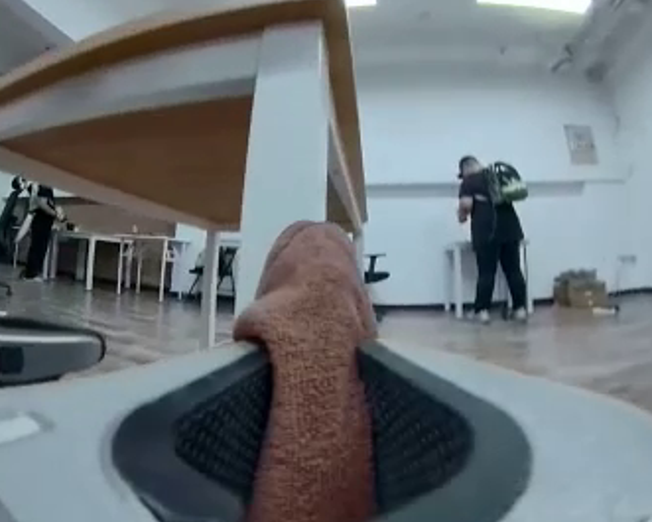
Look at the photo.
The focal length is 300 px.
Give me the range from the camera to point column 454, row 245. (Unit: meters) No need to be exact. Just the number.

2.8

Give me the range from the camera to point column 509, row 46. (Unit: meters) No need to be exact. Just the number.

2.6

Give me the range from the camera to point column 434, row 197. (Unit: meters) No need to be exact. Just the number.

3.3

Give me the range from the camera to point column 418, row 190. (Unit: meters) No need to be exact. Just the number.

3.3

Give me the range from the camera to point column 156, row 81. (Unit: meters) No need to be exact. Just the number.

0.2

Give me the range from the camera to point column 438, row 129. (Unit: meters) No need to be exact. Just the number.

3.2

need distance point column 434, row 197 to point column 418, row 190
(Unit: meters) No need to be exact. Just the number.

0.2

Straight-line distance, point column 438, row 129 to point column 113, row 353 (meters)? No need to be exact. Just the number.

3.7

